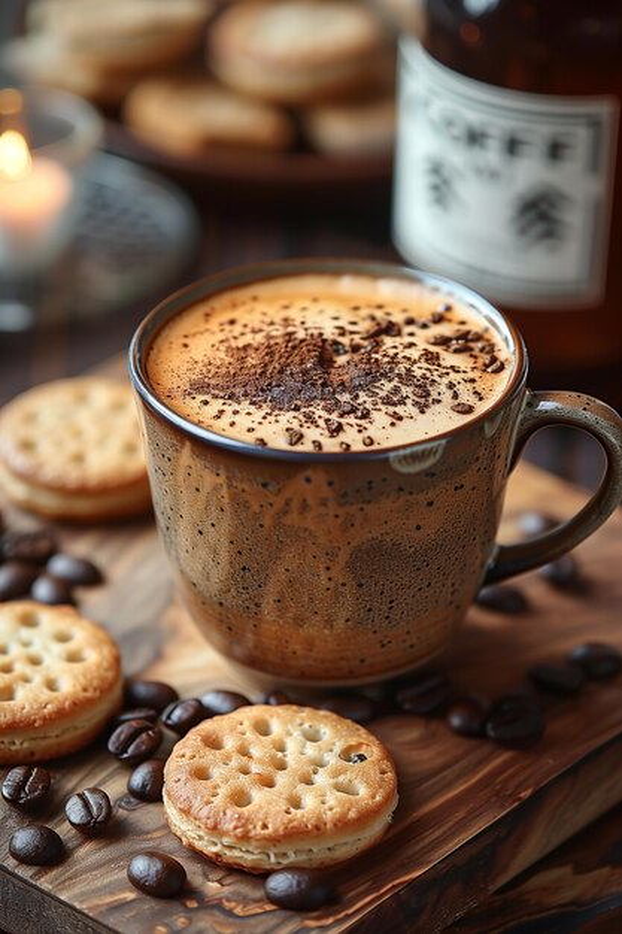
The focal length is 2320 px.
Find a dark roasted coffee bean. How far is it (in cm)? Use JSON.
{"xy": [300, 889], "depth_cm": 45.9}
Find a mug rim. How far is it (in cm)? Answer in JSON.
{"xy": [313, 269], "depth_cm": 53.8}
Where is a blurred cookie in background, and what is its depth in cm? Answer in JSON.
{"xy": [203, 117], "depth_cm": 77.1}
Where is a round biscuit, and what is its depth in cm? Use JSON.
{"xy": [278, 788], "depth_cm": 47.3}
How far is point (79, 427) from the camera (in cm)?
59.2
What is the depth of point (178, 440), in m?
0.48
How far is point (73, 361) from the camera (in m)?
0.70
